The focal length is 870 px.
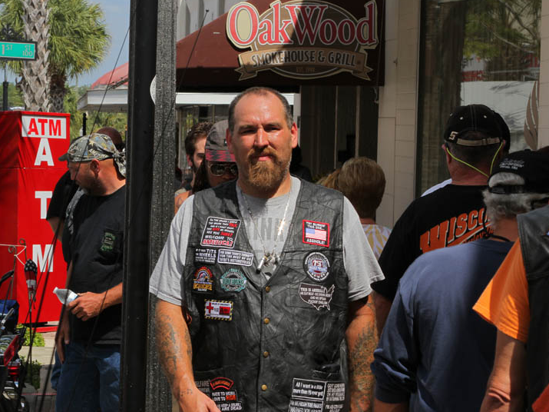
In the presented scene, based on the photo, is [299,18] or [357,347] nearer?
[357,347]

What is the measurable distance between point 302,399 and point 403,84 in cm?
671

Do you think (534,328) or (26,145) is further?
(26,145)

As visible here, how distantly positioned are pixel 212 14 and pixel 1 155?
15327 millimetres

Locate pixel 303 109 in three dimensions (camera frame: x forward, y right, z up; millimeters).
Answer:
(14815, 495, 1635)

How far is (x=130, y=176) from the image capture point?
341cm

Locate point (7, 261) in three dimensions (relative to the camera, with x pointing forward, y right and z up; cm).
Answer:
(1049, -321, -67)

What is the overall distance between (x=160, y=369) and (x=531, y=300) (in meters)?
1.75

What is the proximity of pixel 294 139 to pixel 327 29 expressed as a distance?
6.54 meters

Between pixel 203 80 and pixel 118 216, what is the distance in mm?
5425

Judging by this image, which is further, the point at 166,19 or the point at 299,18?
the point at 299,18

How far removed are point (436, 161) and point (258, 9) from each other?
2849 millimetres

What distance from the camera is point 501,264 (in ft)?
8.27

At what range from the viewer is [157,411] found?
351 cm

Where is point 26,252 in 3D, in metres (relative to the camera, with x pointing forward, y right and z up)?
(10.58, -3.01, -0.56)

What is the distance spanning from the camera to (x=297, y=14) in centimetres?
964

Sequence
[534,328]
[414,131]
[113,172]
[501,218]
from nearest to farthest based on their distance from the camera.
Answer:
[534,328] < [501,218] < [113,172] < [414,131]

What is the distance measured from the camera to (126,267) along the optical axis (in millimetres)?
3442

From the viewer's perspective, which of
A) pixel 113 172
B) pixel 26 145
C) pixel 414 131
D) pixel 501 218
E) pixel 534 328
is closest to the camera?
pixel 534 328

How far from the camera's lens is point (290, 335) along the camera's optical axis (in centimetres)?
297

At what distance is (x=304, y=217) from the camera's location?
3.09 meters

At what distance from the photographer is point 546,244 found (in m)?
2.18

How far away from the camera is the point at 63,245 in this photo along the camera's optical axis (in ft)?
17.0
